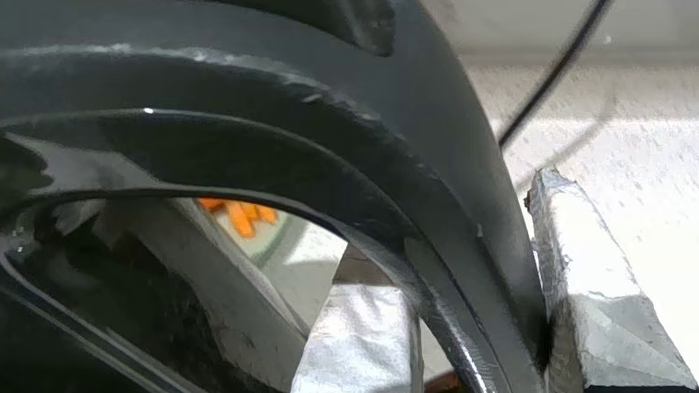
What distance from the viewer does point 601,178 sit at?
0.39m

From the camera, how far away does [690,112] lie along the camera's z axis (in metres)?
0.41

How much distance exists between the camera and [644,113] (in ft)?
1.38

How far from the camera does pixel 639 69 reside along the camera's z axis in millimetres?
428

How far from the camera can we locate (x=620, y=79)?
0.43m

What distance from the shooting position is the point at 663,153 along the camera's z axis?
39.6 cm

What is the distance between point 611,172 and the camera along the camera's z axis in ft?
1.30

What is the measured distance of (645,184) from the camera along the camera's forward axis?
38.3cm
